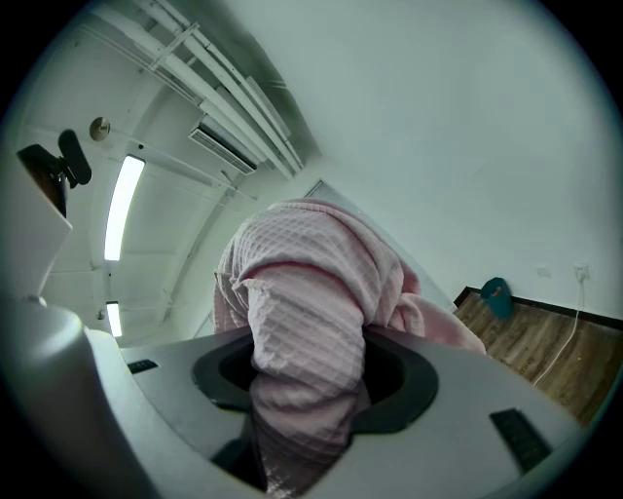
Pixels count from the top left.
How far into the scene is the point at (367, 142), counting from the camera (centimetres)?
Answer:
The point at (367, 142) sits about 97.3 cm away.
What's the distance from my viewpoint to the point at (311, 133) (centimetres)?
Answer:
Close to 151.3 cm.
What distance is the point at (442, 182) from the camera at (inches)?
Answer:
Roughly 27.2 in.
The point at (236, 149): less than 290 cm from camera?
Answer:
yep
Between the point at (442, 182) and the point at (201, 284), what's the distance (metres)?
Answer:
Roughly 3.765 m in a straight line.
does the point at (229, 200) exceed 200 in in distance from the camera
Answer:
nope
